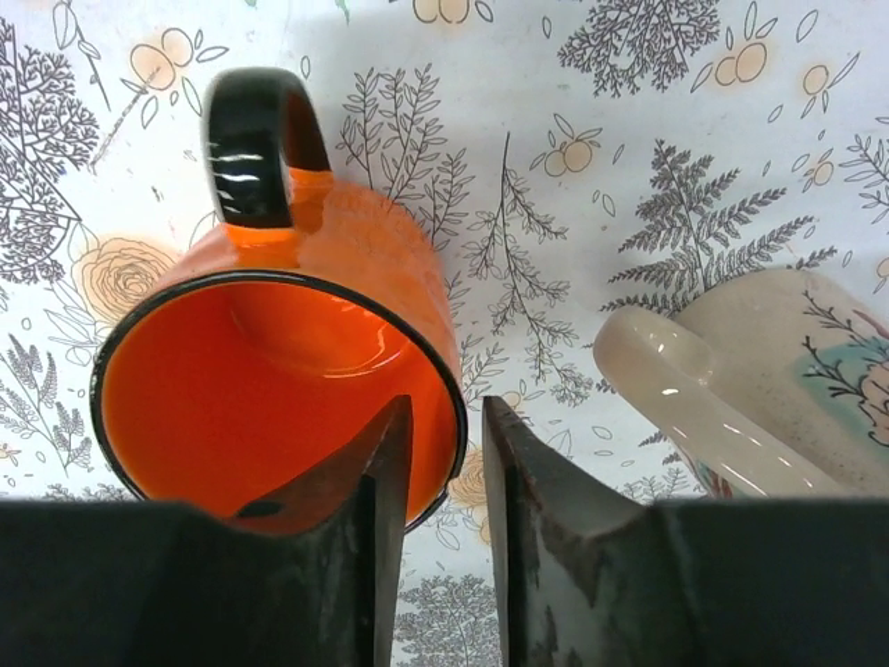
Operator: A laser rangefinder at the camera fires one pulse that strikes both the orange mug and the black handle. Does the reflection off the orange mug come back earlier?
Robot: No
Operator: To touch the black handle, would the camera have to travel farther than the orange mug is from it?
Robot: No
